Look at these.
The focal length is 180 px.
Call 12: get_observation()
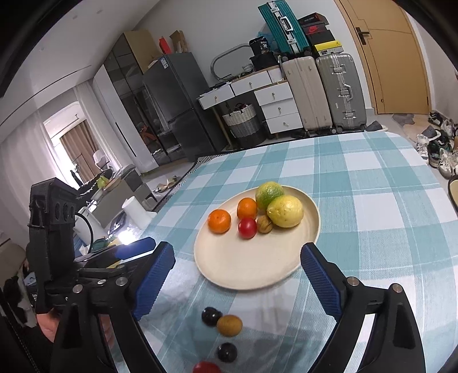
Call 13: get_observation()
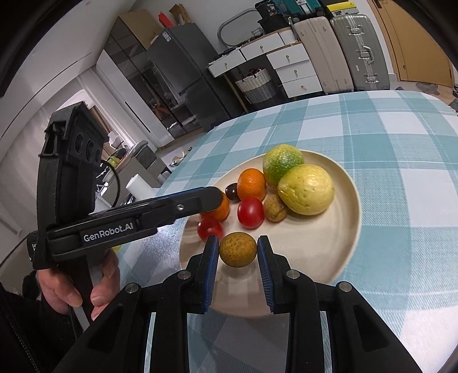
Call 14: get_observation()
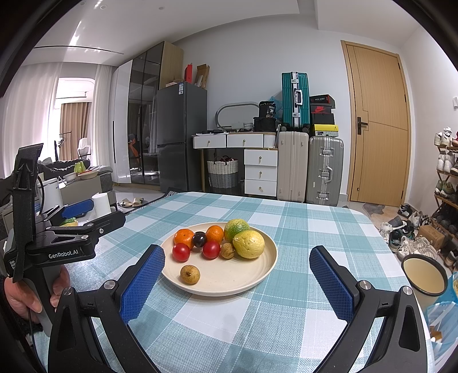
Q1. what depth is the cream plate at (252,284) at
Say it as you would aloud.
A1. Eighteen centimetres.

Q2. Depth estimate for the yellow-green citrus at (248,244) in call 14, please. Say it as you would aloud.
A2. Twenty-five centimetres.

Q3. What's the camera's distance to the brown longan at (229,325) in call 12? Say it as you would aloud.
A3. Fourteen centimetres.

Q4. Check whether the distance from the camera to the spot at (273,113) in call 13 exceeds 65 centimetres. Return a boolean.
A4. False

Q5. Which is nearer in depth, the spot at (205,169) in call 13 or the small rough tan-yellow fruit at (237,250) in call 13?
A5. The small rough tan-yellow fruit at (237,250) in call 13.

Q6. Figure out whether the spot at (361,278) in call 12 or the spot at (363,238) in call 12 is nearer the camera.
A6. The spot at (361,278) in call 12.

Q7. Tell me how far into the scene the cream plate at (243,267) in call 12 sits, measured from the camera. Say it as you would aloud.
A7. Twenty-one centimetres.

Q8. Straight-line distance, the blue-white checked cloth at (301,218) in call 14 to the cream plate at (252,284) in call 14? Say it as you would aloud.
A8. Twenty-eight centimetres.

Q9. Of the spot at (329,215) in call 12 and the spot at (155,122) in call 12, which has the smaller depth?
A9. The spot at (329,215) in call 12.

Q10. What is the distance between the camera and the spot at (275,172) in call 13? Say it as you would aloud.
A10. Seventeen centimetres.

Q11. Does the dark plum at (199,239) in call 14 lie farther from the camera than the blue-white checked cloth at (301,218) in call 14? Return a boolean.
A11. False

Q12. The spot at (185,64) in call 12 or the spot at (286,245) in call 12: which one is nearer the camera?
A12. The spot at (286,245) in call 12.

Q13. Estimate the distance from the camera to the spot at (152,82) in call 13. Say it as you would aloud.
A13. One hundred seventy-five centimetres.

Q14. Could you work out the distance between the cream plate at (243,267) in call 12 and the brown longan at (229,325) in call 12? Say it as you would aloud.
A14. Eight centimetres.

